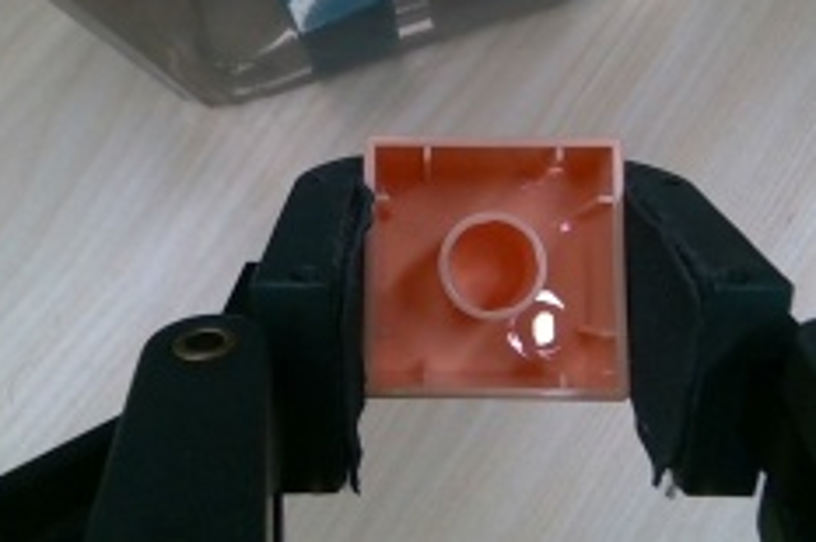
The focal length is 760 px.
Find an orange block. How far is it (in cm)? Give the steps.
Position in the image: (492, 239)
Edge pixels: (495, 145), (495, 393)
Apparent size = 393 - 145 = 248 px
True size ~ 3.2 cm
Depth = focal length * true size / apparent size = 760 * 3.2 / 248 = 9.8 cm
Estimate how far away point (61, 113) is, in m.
0.269
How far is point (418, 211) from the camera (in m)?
0.104
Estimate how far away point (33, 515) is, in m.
0.064
